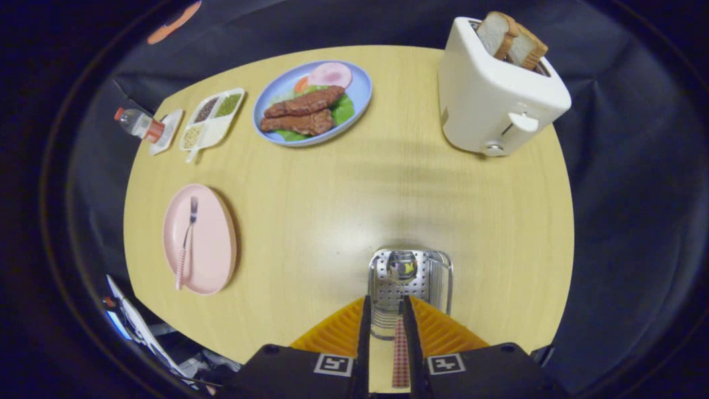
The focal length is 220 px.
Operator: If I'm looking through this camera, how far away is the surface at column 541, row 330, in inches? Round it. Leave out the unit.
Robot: 8
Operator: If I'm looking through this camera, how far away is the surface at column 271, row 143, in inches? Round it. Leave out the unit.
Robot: 13
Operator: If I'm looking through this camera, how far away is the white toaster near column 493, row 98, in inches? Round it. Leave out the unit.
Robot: 6
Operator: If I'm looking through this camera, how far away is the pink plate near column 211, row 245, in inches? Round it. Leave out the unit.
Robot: 12
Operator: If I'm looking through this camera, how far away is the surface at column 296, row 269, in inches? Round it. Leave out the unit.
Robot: 11
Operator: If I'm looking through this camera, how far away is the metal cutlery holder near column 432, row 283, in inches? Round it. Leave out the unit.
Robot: 10
